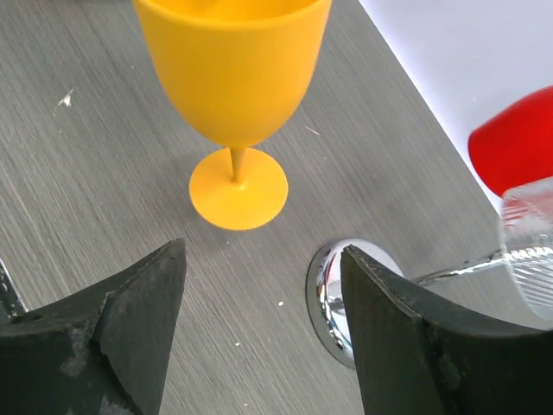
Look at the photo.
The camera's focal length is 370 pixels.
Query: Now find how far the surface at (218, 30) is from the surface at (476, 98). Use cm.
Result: 68.6cm
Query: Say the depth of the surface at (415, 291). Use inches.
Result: 3.8in
